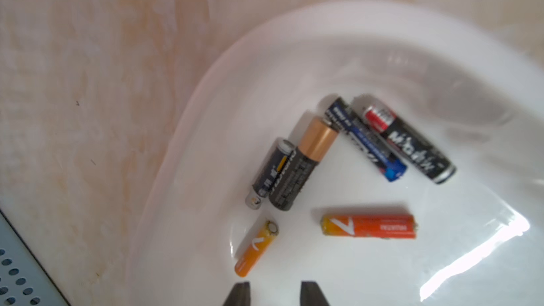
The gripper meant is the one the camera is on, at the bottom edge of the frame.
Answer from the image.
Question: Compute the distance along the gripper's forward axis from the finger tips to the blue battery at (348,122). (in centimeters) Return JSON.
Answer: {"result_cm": 3.3}

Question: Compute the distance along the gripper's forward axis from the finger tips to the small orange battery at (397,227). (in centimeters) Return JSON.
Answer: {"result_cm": 1.7}

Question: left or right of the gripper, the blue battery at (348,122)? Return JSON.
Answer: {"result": "right"}

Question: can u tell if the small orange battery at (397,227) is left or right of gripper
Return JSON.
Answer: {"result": "right"}

